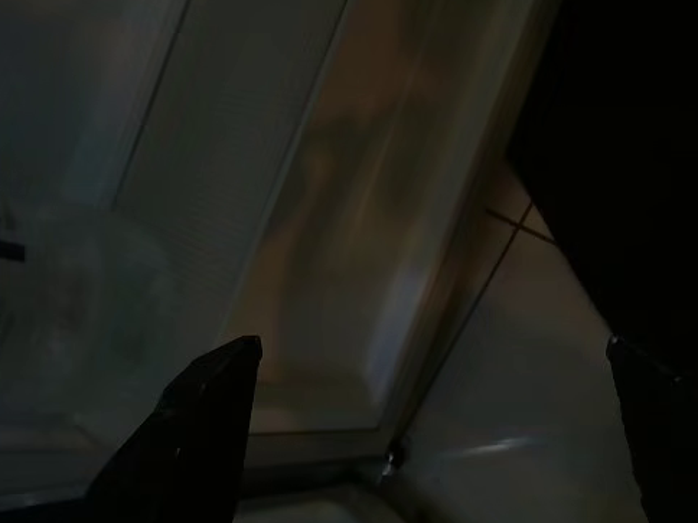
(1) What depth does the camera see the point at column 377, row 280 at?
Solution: 504 millimeters
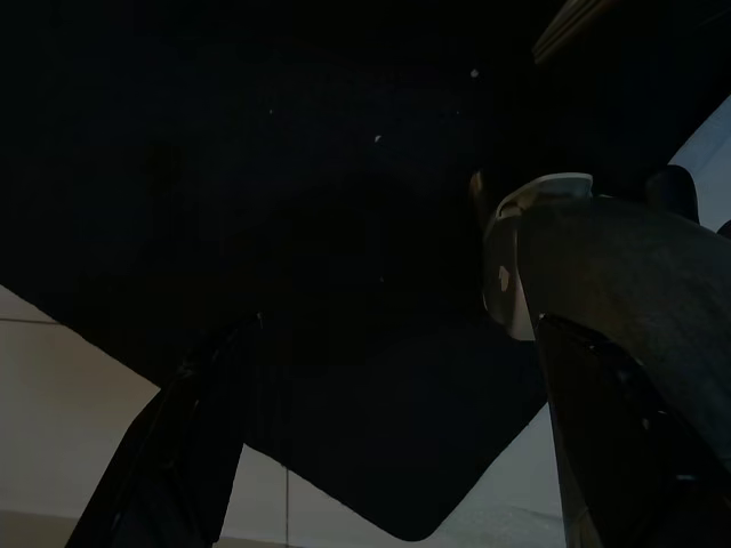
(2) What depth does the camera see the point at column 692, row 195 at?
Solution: 562 millimeters
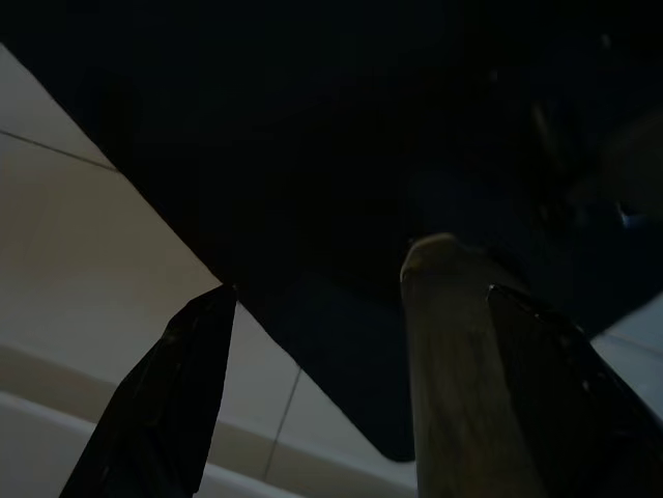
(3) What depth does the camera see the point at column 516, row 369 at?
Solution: 99 millimeters
